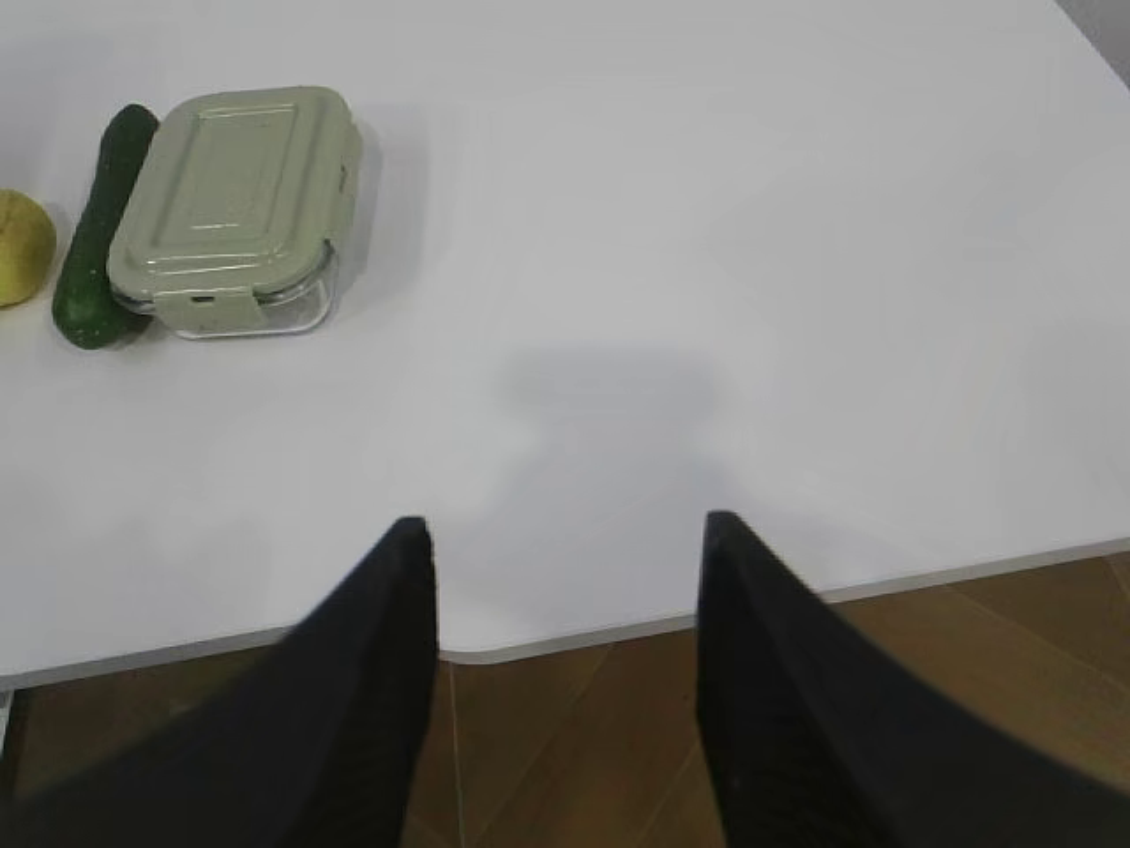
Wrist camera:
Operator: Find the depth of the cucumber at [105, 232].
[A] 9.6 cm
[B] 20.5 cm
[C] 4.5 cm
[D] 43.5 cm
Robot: [D]
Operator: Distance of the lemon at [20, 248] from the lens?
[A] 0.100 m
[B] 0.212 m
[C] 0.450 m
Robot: [C]
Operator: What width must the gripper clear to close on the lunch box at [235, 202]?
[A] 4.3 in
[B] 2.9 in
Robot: [A]
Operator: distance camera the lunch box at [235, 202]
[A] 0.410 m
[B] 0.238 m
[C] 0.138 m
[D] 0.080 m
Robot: [A]
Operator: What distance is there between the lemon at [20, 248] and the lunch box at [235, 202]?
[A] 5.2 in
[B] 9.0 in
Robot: [A]
